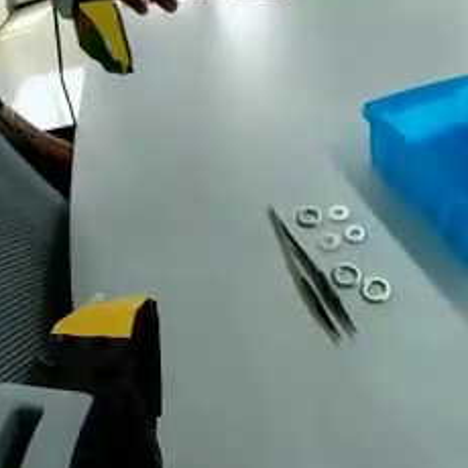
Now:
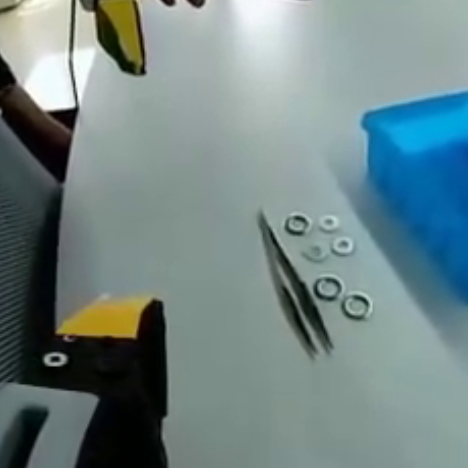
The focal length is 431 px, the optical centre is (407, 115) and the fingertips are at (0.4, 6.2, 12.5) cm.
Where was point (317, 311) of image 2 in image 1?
[337, 298]
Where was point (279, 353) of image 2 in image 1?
[300, 342]
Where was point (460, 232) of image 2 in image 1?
out of view
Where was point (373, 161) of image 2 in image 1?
[377, 150]
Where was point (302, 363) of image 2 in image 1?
[324, 349]
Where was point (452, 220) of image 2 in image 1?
[460, 201]
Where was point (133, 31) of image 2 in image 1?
[116, 32]
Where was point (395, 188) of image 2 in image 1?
[401, 174]
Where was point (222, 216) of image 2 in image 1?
[229, 216]
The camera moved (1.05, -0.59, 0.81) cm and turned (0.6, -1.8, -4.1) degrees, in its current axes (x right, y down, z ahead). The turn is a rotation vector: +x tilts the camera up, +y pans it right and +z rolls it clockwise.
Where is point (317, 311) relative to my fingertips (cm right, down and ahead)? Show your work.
Same point in image 1: (337, 298)
Lens distortion: large, but it mostly cancels out here
Corrected for the turn = (337, 298) rotated by (-0.6, 1.8, 4.1) degrees = (338, 297)
Disparity in x = 338 - 317 = 21 px
Pixels from centre = 338 - 407 = -69 px
Depth = (focal length × move right - pixels from centre × move ahead) / disparity = (431 × 1.05 - (-69) × 0.81) / 21 = (452.55 - (-55.89)) / 21 = 508.44 / 21 = 24.2 cm
Right of the camera ≈ -5.6 cm
Down from the camera ≈ 12.1 cm
Offset = (right, down, depth) - fingertips = (-5.6, 12.1, 24.2) - (0.4, 6.2, 12.5) = (-6.0, 5.9, 11.7) cm
Between the fingers? no
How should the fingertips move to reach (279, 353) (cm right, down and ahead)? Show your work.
Same point in image 1: (300, 342)
Lens distortion: too large to triangulate
Depth ≈ 20.9 cm
Right of the camera ≈ -7.2 cm
Down from the camera ≈ 13.4 cm
Offset = (right, down, depth) - fingertips = (-7.2, 13.4, 20.9) - (0.4, 6.2, 12.5) = (-7.6, 7.2, 8.4) cm
Between the fingers? no
